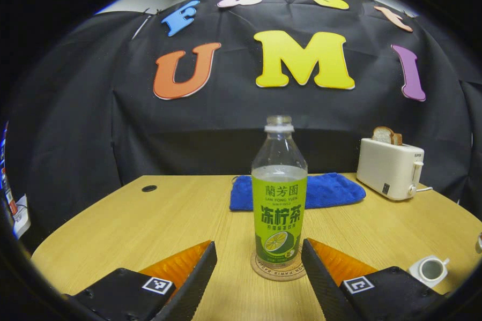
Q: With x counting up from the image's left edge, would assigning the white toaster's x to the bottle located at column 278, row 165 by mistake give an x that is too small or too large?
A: Too large
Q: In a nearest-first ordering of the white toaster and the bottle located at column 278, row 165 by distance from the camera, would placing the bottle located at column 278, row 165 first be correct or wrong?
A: Correct
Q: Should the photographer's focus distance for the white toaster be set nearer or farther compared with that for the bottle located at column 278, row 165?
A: Farther
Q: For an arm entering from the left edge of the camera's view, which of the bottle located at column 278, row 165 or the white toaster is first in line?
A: The bottle
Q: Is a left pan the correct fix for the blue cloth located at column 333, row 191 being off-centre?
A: No
